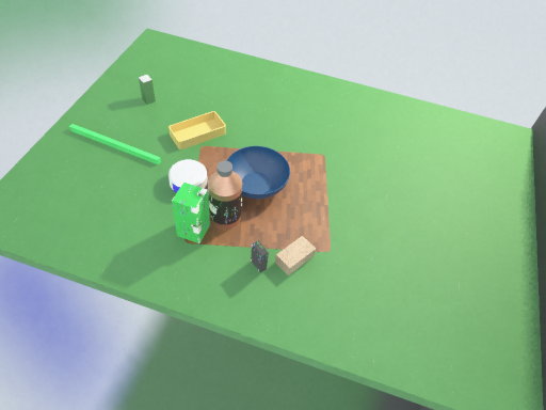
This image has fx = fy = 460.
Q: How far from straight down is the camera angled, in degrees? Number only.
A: 39
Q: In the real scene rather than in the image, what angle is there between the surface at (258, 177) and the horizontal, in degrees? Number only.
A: 1
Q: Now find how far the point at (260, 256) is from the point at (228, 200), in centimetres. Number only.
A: 12.8
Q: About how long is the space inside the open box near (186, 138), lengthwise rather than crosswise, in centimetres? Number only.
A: 12.3
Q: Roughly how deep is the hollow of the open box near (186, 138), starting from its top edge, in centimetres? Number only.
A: 2.5
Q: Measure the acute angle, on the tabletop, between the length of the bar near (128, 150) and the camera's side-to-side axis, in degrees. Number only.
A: 23
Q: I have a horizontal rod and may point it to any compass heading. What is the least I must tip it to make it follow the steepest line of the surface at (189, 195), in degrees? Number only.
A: 0
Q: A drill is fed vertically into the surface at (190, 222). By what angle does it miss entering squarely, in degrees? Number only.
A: 90
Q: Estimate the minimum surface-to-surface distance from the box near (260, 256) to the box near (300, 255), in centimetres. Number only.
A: 2.3
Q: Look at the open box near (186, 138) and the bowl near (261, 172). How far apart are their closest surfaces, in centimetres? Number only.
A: 10.9
